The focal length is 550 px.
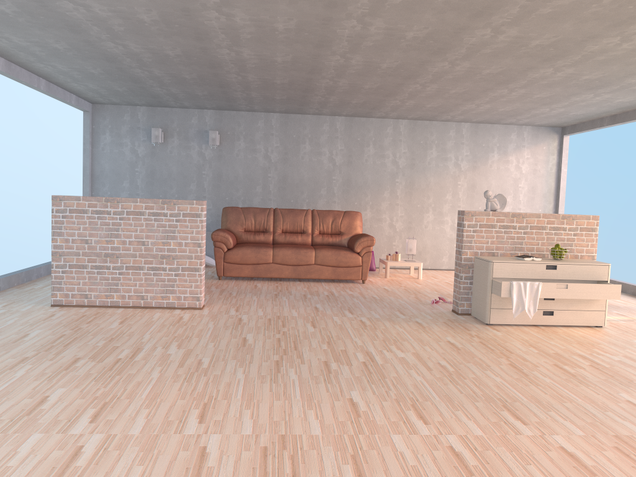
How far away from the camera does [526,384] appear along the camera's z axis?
348 centimetres

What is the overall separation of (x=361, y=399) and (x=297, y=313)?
7.46 feet

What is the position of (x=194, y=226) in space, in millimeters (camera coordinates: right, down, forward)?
(-1184, -116, 5290)

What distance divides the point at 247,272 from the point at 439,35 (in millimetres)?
4009

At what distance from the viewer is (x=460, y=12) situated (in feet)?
12.8

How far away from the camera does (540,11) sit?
3.82 meters

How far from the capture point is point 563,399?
3.23 metres

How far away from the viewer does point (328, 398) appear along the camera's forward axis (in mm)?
3097

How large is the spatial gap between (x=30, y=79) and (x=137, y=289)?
3.09m

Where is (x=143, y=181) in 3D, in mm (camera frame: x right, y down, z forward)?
(-2788, -906, 8782)

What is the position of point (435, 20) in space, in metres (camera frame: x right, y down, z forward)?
(0.87, -1.62, 4.08)

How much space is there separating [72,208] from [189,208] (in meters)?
1.09

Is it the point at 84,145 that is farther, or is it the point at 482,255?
the point at 84,145

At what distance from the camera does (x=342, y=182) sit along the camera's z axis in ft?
29.7

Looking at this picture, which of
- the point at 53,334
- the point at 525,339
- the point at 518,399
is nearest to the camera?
the point at 518,399

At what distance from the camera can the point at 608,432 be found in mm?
2769

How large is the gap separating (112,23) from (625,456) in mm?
4539

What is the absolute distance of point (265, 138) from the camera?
889cm

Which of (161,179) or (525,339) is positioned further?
(161,179)

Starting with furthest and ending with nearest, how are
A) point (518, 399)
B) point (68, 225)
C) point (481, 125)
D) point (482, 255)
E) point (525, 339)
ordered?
point (481, 125), point (482, 255), point (68, 225), point (525, 339), point (518, 399)

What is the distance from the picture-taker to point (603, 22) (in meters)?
3.98

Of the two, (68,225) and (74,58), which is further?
(74,58)

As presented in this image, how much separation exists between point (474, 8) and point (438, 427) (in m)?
2.78
